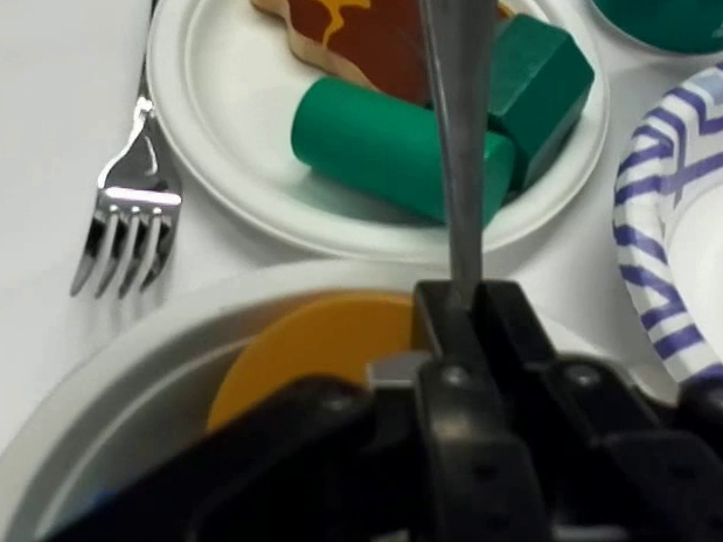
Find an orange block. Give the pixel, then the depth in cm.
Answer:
(310, 335), 20.8 cm

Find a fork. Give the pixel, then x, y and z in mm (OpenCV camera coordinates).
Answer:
(140, 172), at (-68, -31, 261)

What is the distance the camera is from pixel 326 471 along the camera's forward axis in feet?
0.377

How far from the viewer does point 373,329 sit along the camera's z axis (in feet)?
0.688

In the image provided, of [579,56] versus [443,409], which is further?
[579,56]

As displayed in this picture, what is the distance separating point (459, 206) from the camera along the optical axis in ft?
0.564

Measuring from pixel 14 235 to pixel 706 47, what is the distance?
0.799 feet

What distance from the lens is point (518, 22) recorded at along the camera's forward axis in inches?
10.23

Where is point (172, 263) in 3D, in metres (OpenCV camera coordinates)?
(-0.056, -0.002, 0.251)

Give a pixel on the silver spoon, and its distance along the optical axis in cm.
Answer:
(461, 43), 17.2 cm

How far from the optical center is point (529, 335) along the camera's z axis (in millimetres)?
146

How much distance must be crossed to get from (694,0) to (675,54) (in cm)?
2.7

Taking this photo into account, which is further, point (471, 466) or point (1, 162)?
point (1, 162)

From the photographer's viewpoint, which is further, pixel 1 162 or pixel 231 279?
pixel 1 162

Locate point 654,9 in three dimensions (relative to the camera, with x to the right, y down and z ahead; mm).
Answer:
(101, -91, 301)

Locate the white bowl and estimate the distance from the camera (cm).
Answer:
[18, 476], 20.0 cm

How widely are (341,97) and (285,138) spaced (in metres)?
0.032

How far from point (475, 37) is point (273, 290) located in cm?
8.8

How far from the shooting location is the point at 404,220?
26.3cm

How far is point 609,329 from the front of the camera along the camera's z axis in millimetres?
261

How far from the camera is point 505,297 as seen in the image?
0.531 feet

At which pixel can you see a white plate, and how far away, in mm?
(210, 138), 259 mm
